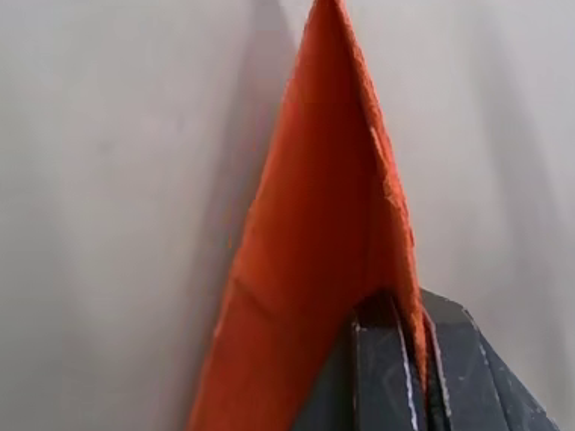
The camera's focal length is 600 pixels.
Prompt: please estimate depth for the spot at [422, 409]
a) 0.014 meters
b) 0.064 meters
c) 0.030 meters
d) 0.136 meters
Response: b

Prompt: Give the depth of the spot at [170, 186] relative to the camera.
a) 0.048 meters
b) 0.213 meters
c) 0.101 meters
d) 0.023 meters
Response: c

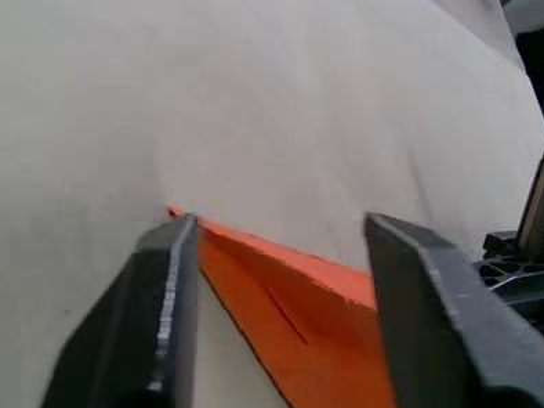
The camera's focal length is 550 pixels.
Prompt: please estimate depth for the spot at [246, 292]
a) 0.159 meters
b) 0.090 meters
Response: a

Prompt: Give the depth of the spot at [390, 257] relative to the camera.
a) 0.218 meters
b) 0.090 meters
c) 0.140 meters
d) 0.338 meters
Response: b

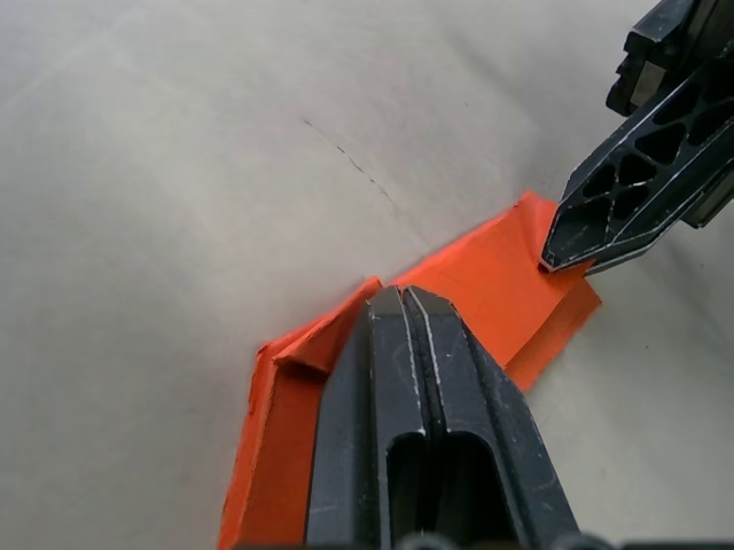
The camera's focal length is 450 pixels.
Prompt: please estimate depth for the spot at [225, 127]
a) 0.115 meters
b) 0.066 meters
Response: a

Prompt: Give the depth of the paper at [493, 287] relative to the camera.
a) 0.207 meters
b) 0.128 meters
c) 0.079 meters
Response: b

